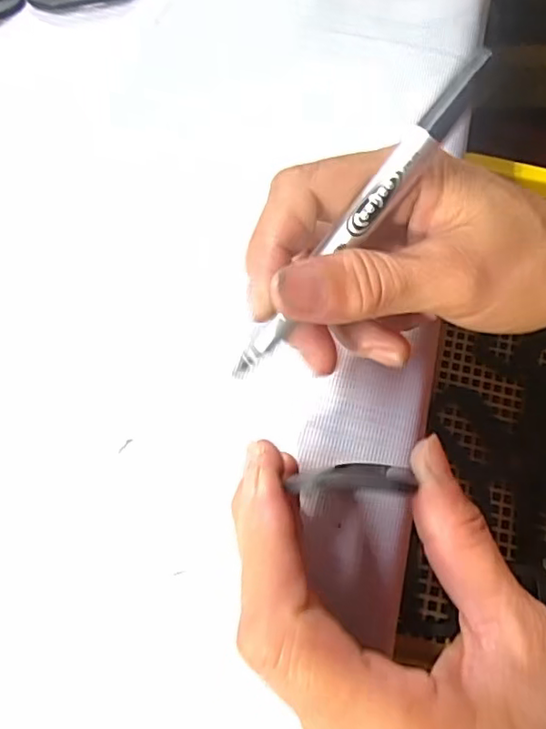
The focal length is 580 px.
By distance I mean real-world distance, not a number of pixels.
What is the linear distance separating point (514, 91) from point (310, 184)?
46.8 centimetres

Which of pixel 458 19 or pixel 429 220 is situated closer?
pixel 429 220

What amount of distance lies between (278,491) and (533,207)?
0.111 m

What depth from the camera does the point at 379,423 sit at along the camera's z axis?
221 millimetres

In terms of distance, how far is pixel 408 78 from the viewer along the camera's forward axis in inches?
11.21

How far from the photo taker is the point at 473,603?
16.0 centimetres

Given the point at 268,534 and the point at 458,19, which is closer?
the point at 268,534

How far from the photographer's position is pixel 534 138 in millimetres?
468

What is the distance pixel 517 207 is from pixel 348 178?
5.2 cm

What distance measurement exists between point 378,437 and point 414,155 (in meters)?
0.107

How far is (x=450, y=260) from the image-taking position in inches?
6.34

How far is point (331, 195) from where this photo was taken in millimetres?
166

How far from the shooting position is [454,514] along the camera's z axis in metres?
0.165

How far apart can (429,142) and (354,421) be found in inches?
4.27

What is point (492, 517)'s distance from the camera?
0.369m

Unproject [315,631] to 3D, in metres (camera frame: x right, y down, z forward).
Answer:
(0.011, 0.059, 0.141)

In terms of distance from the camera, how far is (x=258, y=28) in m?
0.294

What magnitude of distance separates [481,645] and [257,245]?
122 mm

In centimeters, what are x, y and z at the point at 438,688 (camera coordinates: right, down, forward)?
(3.9, 7.3, 14.2)

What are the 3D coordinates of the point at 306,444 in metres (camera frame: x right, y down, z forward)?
(0.014, 0.028, 0.223)
